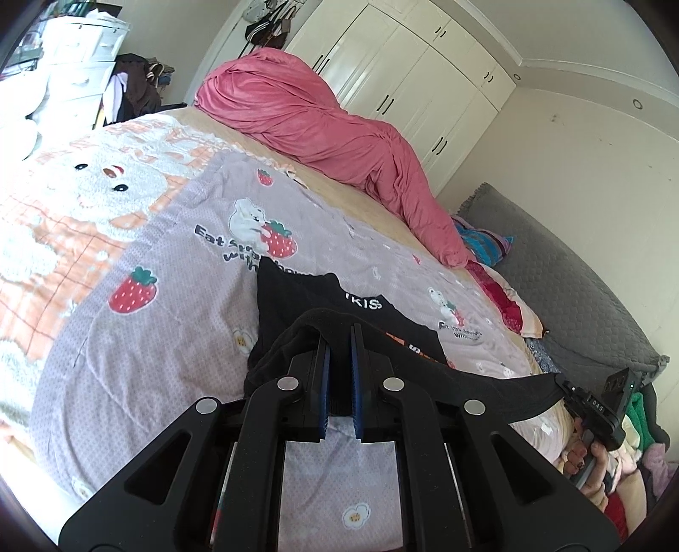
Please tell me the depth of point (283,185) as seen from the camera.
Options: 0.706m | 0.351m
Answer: 0.706m
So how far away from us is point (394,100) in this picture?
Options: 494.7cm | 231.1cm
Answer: 231.1cm
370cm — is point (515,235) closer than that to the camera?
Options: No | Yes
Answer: Yes
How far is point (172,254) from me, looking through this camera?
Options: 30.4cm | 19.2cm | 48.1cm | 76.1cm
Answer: 30.4cm
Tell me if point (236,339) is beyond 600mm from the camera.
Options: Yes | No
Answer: No
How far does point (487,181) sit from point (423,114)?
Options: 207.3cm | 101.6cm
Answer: 101.6cm
